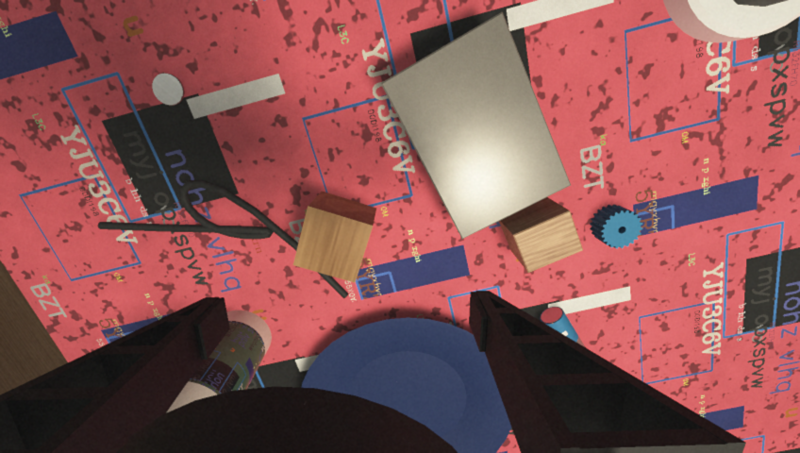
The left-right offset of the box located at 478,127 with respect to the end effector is 2.5 inches right.
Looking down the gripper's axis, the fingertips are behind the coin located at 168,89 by 5.4 inches.
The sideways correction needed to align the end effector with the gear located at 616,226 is 6.6 inches right.
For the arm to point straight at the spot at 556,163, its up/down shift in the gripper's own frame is 1.5 inches up.
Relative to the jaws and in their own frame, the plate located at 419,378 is 1.5 inches right, 5.7 inches down and 5.3 inches forward.
